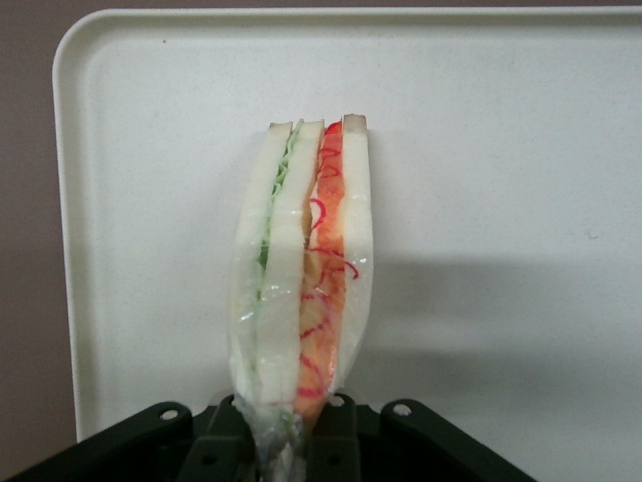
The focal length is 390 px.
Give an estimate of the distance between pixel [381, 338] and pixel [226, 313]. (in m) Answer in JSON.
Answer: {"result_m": 0.087}
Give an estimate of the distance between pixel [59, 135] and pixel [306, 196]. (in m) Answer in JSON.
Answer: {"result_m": 0.148}
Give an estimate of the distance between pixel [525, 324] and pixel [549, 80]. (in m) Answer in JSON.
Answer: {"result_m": 0.125}
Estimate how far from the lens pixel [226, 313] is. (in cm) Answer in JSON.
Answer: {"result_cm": 21.5}
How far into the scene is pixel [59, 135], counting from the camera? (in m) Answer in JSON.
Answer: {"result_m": 0.205}
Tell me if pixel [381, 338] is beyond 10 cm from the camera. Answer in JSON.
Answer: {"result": true}
